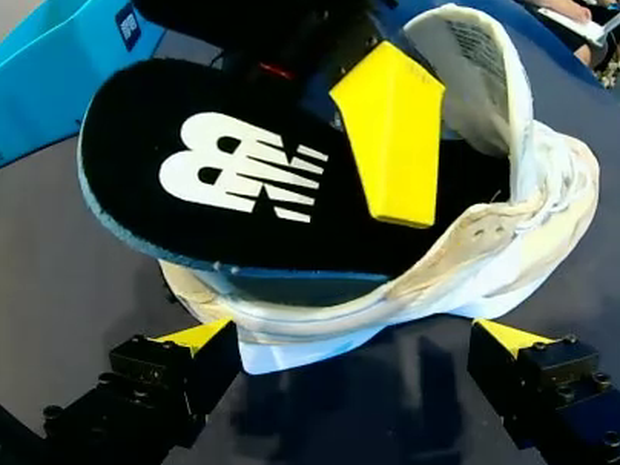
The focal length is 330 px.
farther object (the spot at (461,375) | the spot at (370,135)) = the spot at (461,375)
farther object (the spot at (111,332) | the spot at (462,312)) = the spot at (111,332)
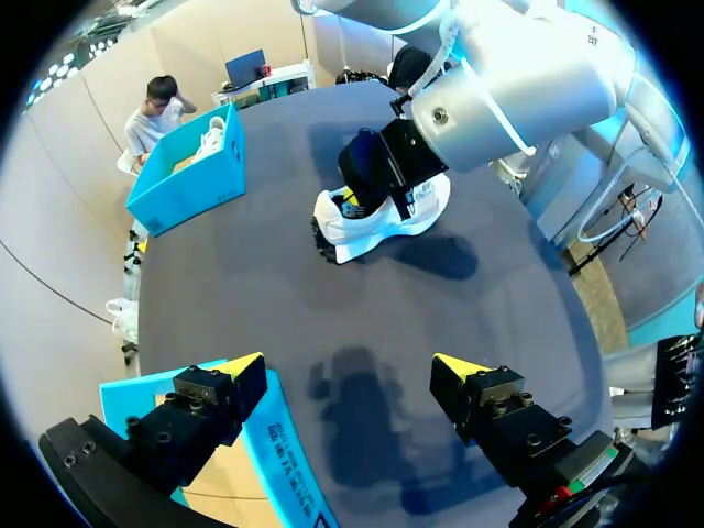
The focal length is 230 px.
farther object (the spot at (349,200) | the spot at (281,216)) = the spot at (281,216)
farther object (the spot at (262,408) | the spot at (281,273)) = the spot at (281,273)
